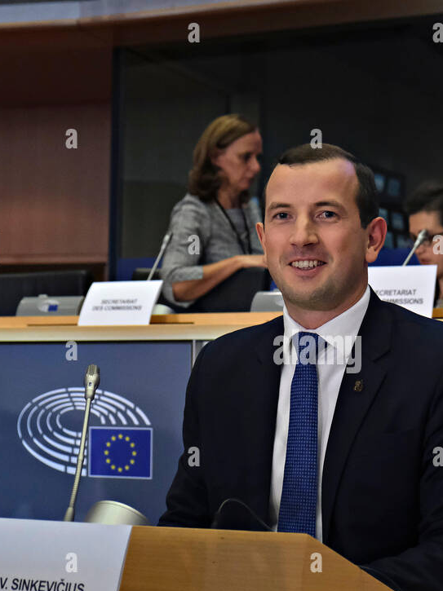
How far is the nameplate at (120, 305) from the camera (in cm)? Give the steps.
Edge pixels: (82, 303), (156, 302)
Actual span across the line of sight ≈ 23.4 cm
Span in the image = √((156 - 82)² + (303 - 302)²) = 74 px
Focal length ≈ 1030 px
Depth = focal length · actual span / span in the image = 1030 · 23.4 / 74 = 325.7 cm
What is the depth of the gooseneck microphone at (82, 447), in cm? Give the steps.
Edge pixels: (95, 364), (70, 522)
Actual span across the line of sight ≈ 23.1 cm
Span in the image = √((95 - 70)² + (522 - 364)²) = 160 px
Depth = focal length · actual span / span in the image = 1030 · 23.1 / 160 = 148.7 cm
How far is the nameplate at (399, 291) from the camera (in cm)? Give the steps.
Edge pixels: (368, 283), (435, 283)
Actual span across the line of sight ≈ 19.1 cm
Span in the image = 435 - 368 = 67 px
Depth = focal length · actual span / span in the image = 1030 · 19.1 / 67 = 293.6 cm
